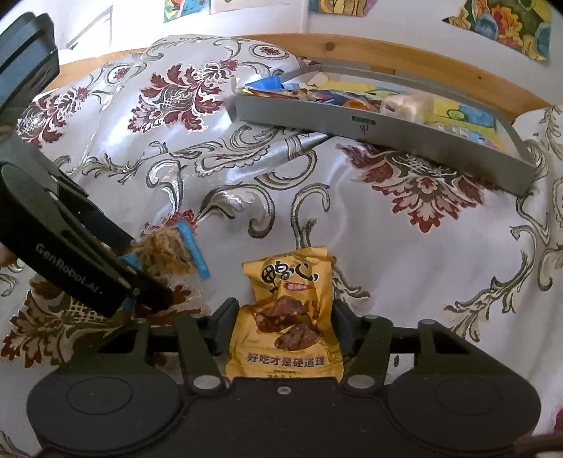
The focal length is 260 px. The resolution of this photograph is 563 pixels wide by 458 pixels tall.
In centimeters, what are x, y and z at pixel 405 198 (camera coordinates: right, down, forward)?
(9.4, -3.4, 18.8)

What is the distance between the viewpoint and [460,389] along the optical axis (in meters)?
0.045

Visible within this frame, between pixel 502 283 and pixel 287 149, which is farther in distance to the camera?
pixel 287 149

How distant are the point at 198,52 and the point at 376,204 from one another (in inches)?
16.12

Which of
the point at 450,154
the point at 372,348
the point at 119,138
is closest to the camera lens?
the point at 372,348

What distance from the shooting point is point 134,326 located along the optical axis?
79mm

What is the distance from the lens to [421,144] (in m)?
0.212

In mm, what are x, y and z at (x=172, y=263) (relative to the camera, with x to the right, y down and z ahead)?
(-85, 16, 187)

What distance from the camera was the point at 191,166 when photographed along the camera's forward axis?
24.9 cm

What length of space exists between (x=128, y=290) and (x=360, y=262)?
0.466ft

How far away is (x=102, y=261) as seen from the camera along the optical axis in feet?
0.323

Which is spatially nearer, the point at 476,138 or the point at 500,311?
the point at 500,311

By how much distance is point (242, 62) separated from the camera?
0.353 metres

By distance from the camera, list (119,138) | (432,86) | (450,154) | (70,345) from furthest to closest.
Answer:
1. (432,86)
2. (119,138)
3. (450,154)
4. (70,345)

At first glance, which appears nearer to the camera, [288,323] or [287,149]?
[288,323]

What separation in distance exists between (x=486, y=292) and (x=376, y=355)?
13.1cm

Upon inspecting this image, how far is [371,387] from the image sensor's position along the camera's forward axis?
52 millimetres

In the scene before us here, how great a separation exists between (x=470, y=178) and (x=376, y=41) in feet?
1.146

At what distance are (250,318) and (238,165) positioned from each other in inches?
5.55

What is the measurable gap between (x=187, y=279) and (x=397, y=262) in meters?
0.147

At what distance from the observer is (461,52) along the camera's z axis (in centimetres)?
32.1

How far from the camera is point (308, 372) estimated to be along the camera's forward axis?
0.116 metres

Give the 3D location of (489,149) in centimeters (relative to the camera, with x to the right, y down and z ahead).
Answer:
(18.4, -8.4, 17.2)
